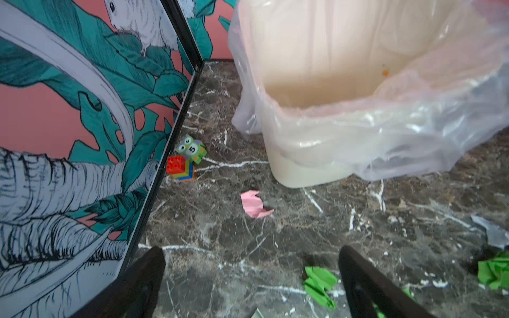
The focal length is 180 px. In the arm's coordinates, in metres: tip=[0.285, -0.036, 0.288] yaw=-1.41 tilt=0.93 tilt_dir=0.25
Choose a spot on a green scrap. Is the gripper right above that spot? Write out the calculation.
Green scrap: at (320, 282)
Spot straight below the gripper: (265, 250)
Error right in the picture ≈ 0.086 m
Error up in the picture ≈ -0.042 m
Picture right, in the arm's axes = (cos(yaw), sin(yaw)) = (cos(-1.41), sin(-1.41)) = (0.160, -0.987)
Picture up, in the arm's axes = (-sin(yaw), cos(yaw)) = (0.987, 0.160)
Move = error right × picture right + error up × picture up = 0.086 × (0.160, -0.987) + (-0.042) × (0.987, 0.160) = (-0.028, -0.092) m
New position = tip + move = (0.285, -0.036) + (-0.028, -0.092) = (0.257, -0.128) m
Distance to move = √((-0.028)² + (-0.092)²) = 0.096 m
Lined up (within 0.02 m)? 0.096 ≥ 0.02, so no
